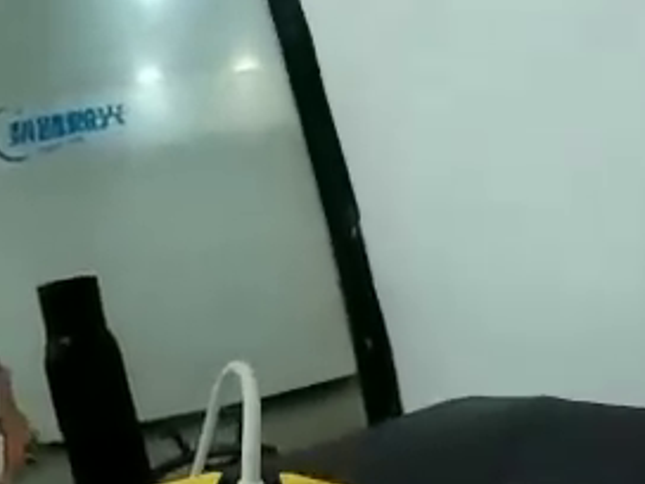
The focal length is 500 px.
**I'm trying to tell which is farther from the camera, the spot at (183, 162) or the spot at (437, 129).**
The spot at (183, 162).

**How far is the spot at (361, 276) from me, looking through this camera (inches)?**
32.6 inches.

**Work out how far the spot at (67, 255) is from the camera's viewpoint. In inches, please.**
28.4 inches.

**dist the spot at (67, 255) to the spot at (183, 162) (inches)?**
9.7 inches.

**Between the spot at (361, 276) and the spot at (437, 129), how far is it (inches)?**
12.6 inches.

**Given 10 inches, is the spot at (152, 368) nearer the camera than that?**
No.

**I'd like the distance from the camera to the spot at (186, 228). In inches, please.**
31.1 inches.

